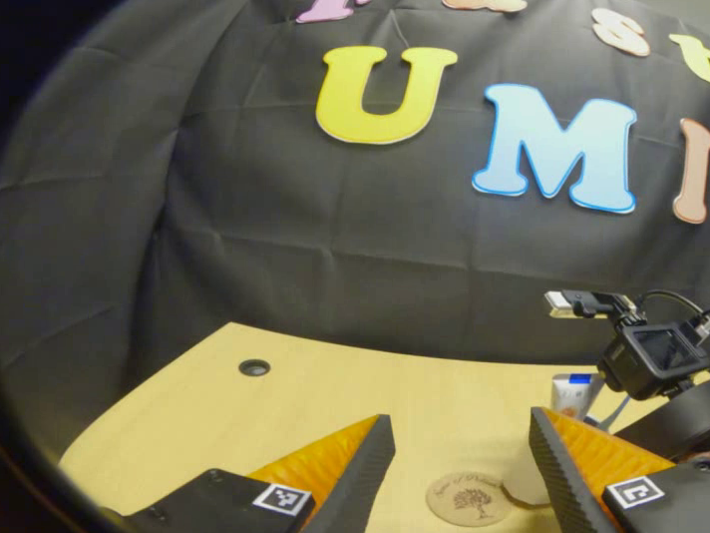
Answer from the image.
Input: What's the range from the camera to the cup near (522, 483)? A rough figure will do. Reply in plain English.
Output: Estimated at 240 mm.
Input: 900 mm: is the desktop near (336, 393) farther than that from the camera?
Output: No
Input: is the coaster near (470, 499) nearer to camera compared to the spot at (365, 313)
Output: Yes
